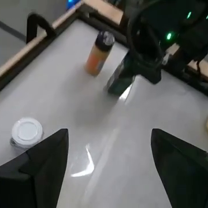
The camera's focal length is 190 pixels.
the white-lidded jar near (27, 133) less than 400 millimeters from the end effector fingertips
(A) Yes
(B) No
(A) Yes
